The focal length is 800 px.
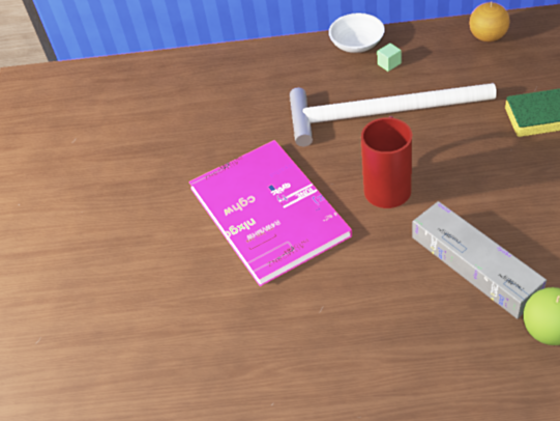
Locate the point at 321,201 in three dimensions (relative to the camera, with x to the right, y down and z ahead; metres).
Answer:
(0.060, -0.013, 1.166)

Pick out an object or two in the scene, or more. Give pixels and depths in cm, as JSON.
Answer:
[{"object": "book", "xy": [269, 212], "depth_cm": 116.5}, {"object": "sponge", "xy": [546, 111], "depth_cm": 121.9}, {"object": "bowl", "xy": [356, 32], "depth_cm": 142.7}]

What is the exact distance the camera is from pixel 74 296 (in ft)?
3.700

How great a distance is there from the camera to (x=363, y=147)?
43.26 inches

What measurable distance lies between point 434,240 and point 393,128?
17.2cm

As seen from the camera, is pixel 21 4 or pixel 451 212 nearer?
pixel 451 212

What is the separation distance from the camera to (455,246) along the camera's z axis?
3.472ft

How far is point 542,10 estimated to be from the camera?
1415mm

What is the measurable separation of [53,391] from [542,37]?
0.971 metres

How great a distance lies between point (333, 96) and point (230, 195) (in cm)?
27.0

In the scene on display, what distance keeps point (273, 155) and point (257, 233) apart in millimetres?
155

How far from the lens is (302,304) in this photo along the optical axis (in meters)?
1.073

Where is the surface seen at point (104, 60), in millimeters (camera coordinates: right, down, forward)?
(-317, -270, 1464)

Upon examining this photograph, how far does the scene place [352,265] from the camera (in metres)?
1.104

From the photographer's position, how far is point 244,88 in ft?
4.496

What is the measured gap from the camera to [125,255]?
1.164m

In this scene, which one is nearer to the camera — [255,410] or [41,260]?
[255,410]
